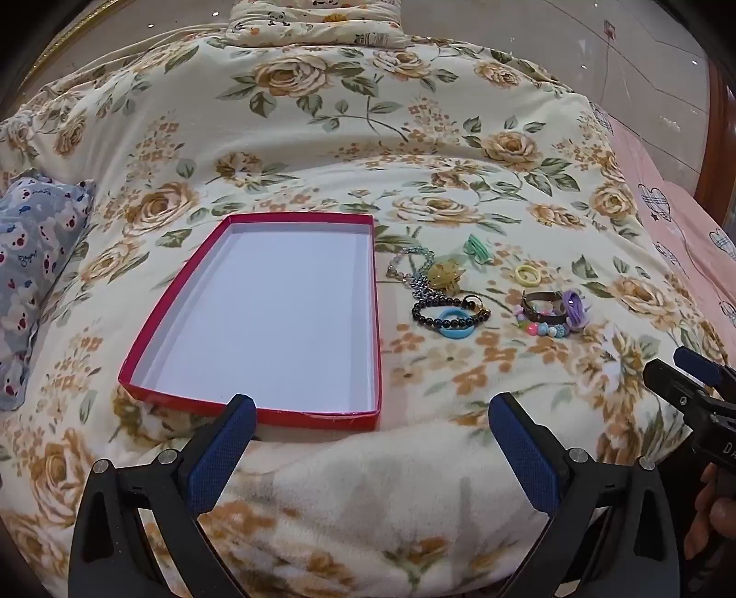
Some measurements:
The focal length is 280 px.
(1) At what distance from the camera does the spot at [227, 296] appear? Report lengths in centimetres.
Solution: About 27.7 cm from the camera.
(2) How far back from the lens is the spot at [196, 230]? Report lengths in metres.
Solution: That's 0.409 m.
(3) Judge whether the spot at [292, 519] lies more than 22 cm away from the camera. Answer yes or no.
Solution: no
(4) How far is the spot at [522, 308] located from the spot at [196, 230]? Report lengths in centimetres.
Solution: About 50.5 cm.
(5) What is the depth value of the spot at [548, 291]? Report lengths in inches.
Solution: I'd estimate 11.6 in.
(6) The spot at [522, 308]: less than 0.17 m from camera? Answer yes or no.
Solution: no
